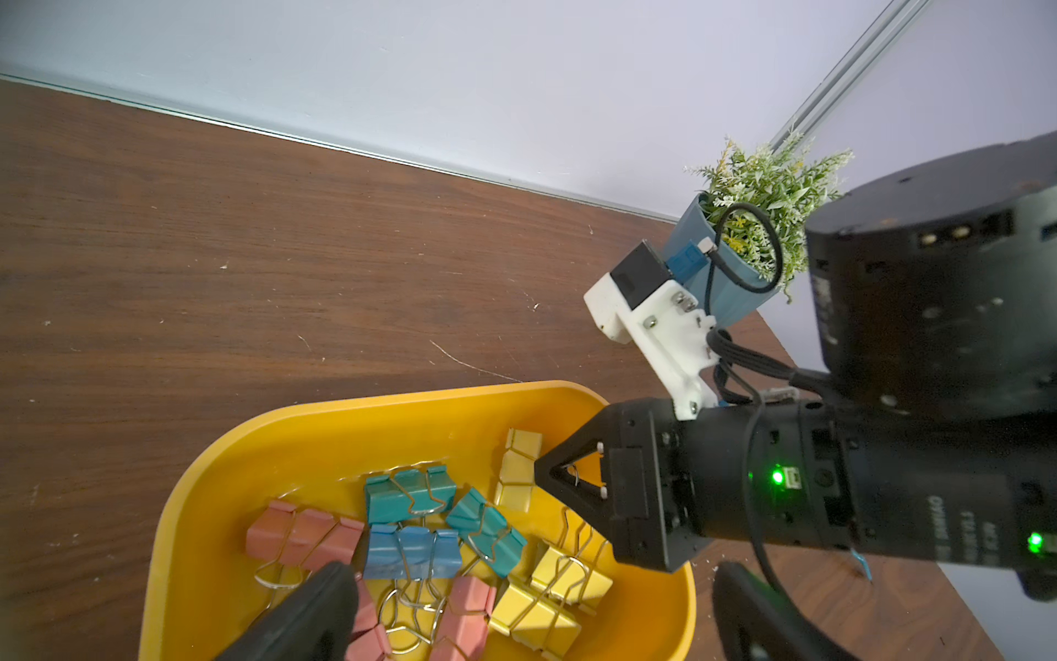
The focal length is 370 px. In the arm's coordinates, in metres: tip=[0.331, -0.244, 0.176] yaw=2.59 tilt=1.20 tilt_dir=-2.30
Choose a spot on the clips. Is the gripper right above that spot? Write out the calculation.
Clips: pixel (436, 549)
Going straight down, the gripper lands at: (409, 633)
Error right in the picture ≈ 0.006 m
Error up in the picture ≈ 0.038 m
Picture right, in the arm's axes = (cos(yaw), sin(yaw)) = (cos(2.59), sin(2.59)) = (-0.852, 0.524)
Picture up, in the arm's axes = (-sin(yaw), cos(yaw)) = (-0.524, -0.852)
Move = error right × picture right + error up × picture up = 0.006 × (-0.852, 0.524) + 0.038 × (-0.524, -0.852) = (-0.025, -0.029) m
Target = tip + move = (0.331, -0.244) + (-0.025, -0.029) = (0.306, -0.273) m
Length of the move = √((-0.025)² + (-0.029)²) = 0.038 m
Lined up (within 0.02 m)? 0.038 ≥ 0.02, so no
